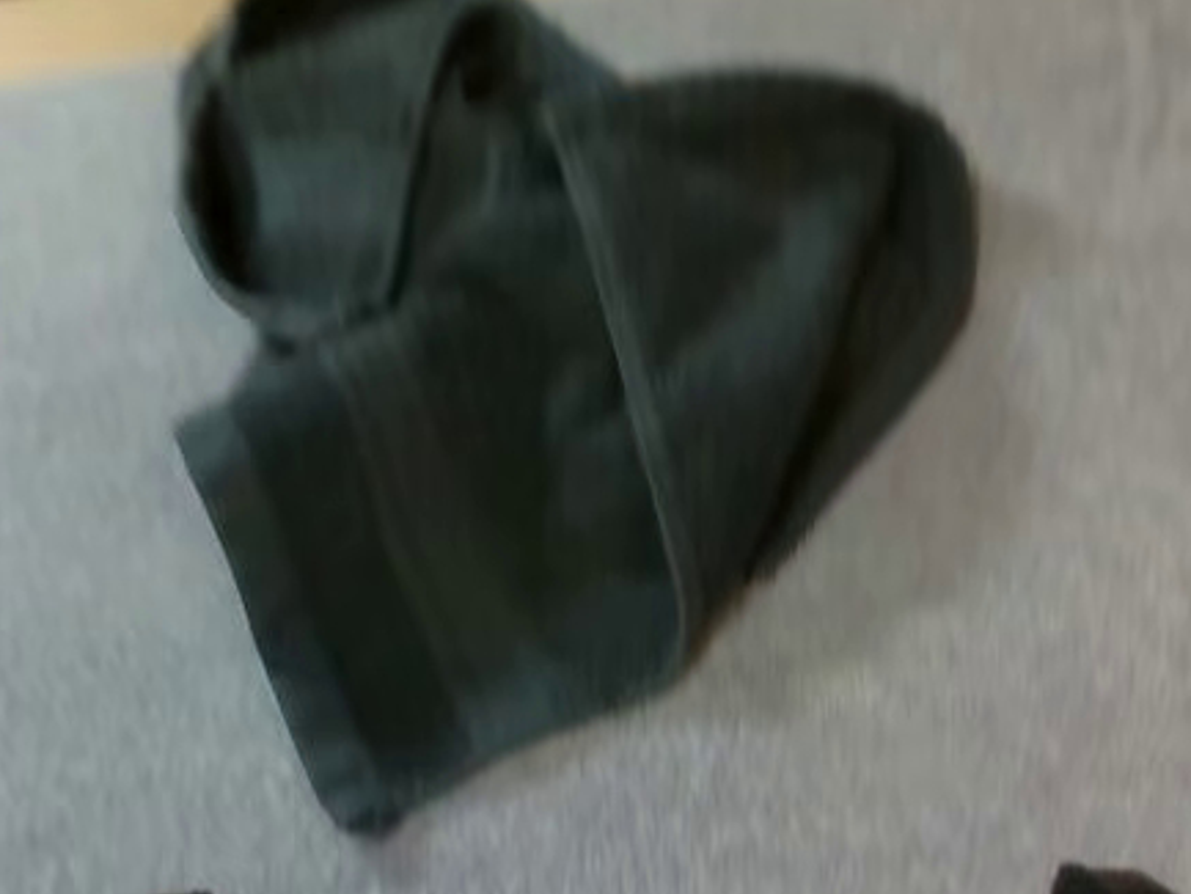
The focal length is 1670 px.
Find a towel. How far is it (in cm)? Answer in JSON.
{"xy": [589, 323], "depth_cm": 48.7}
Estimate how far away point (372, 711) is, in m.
0.484
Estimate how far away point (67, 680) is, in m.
0.526
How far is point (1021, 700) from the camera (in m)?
0.458
